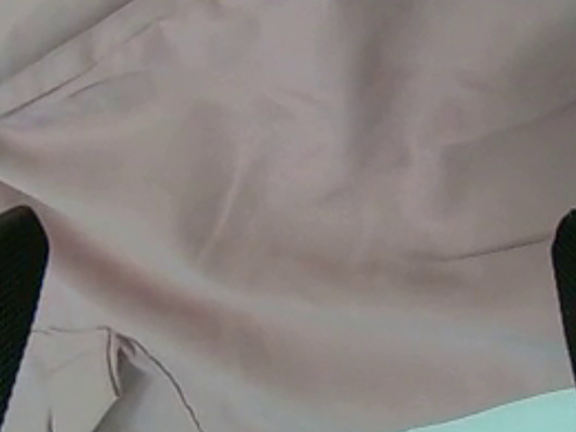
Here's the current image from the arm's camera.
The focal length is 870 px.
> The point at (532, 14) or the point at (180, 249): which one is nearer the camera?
The point at (532, 14)
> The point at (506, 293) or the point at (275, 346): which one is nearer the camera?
The point at (506, 293)
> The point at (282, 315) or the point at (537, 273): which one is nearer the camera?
The point at (537, 273)
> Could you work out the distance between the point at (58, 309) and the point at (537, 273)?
218 mm
